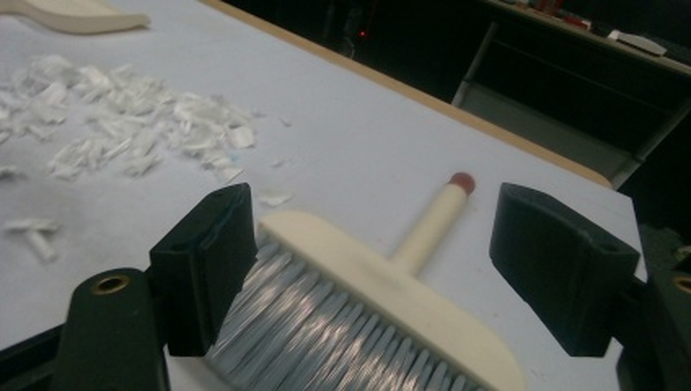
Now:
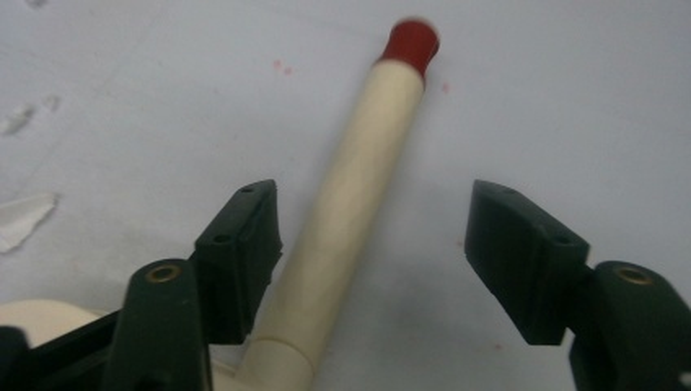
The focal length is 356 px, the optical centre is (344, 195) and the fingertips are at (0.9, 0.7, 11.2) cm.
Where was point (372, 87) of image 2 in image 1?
[443, 192]
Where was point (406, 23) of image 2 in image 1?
[460, 173]
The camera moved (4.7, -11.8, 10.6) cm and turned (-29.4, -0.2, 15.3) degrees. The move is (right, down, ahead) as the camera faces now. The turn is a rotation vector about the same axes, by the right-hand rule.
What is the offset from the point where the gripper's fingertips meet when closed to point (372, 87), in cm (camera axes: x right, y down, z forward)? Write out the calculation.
In image 1: (443, 192)
Lens distortion: small
With the camera's turn undone = (443, 192) rotated by (29.4, 0.2, -15.3) degrees = (429, -41)
Shift in y = -41 - 87 = -128 px
Pixels from centre = -41 - 195 = -236 px
Depth = (focal length * move down - pixels from centre * move ahead) / shift = (356 * (-11.8) - (-236) * 10.6) / (-128) = (-4200.8 - (-2501.6)) / (-128) = -1699.2 / (-128) = 13.3 cm
Right of the camera = (x - centre x) * depth / focal length = (372 - 344) * 13.3 / 356 = 1.0 cm
Down from the camera = (y - centre y) * depth / focal length = (87 - 195) * 13.3 / 356 = -4.0 cm
Offset = (right, down, depth) - fingertips = (1.0, -4.0, 13.3) - (0.9, 0.7, 11.2) = (0.1, -4.7, 2.1) cm
Would closing now pinch that exact spot? no
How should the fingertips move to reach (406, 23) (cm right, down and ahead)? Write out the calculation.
In image 1: (460, 173)
Lens distortion: small
With the camera's turn undone = (460, 173) rotated by (29.4, 0.2, -15.3) degrees = (446, -74)
Shift in y = -74 - 23 = -97 px
Pixels from centre = -74 - 195 = -269 px
Depth = (focal length * move down - pixels from centre * move ahead) / shift = (356 * (-11.8) - (-269) * 10.6) / (-97) = (-4200.8 - (-2851.4)) / (-97) = -1349.4 / (-97) = 13.9 cm
Right of the camera = (x - centre x) * depth / focal length = (406 - 344) * 13.9 / 356 = 2.4 cm
Down from the camera = (y - centre y) * depth / focal length = (23 - 195) * 13.9 / 356 = -6.7 cm
Offset = (right, down, depth) - fingertips = (2.4, -6.7, 13.9) - (0.9, 0.7, 11.2) = (1.5, -7.4, 2.7) cm
Would closing now pinch that exact spot? no
